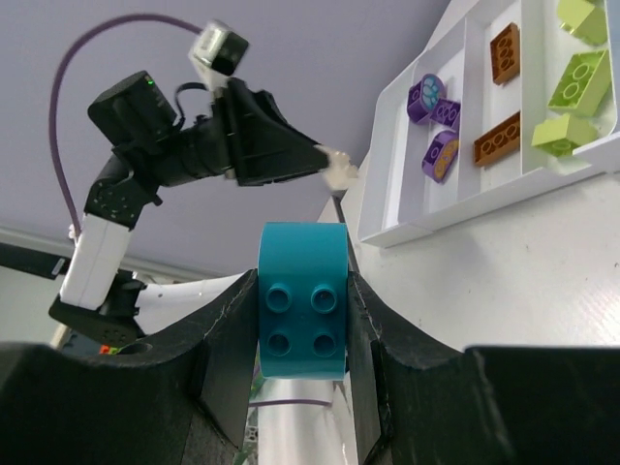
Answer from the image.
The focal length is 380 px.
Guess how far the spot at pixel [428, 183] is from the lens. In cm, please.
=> Estimated at 50.6 cm.
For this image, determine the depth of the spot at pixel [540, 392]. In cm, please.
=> Maybe 3.1 cm.
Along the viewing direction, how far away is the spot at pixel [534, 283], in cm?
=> Maybe 32.2 cm.
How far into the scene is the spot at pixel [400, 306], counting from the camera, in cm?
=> 49.7 cm, roughly.
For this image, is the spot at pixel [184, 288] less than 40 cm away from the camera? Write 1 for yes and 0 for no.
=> 0
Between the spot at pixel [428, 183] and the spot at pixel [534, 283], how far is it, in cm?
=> Around 21.6 cm, point to point.
